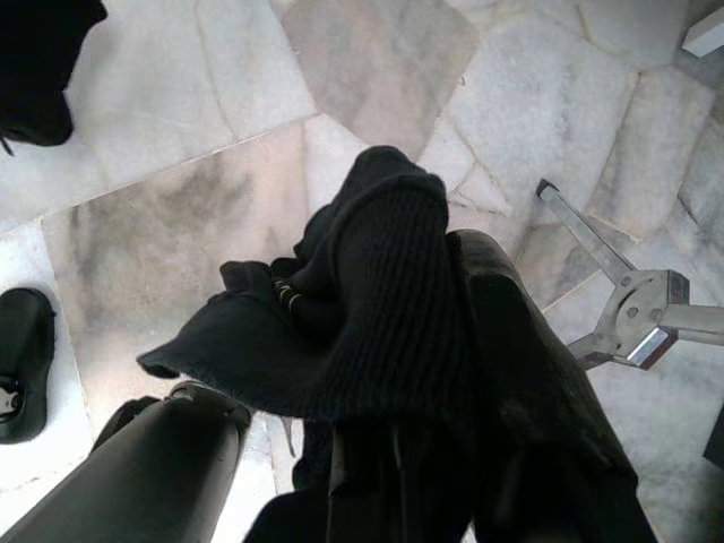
Depth estimate for pixel (359, 140), please. A rough figure will do. Use a full sentence.
The estimated depth of pixel (359, 140) from the camera is 26 inches.
Say the depth of pixel (75, 153). A rough figure will do. Use a full sentence.
Along the camera's viewing axis, pixel (75, 153) is 23 inches out.
Determine whether pixel (320, 121) is positioned at a distance of less than 40 inches from the camera. Return a boolean.
true
quick q: pixel (600, 220) under 20 inches from the cam? Return a boolean.
false
Please estimate how far pixel (600, 220) lies from pixel (598, 58). A rough figure will do. Use a full sentence.
The 3D distance between pixel (600, 220) and pixel (598, 58) comes to 10 inches.
Check: pixel (598, 58) nearer than 20 inches to camera? Return a boolean.
false
From the camera, how far is pixel (634, 192)? A rough figure will do. Use a full sentence.
The photo places pixel (634, 192) at a depth of 29 inches.
What's the depth to pixel (365, 92)? A rough figure will do. Use a full sentence.
Seen from the camera, pixel (365, 92) lies at a depth of 26 inches.
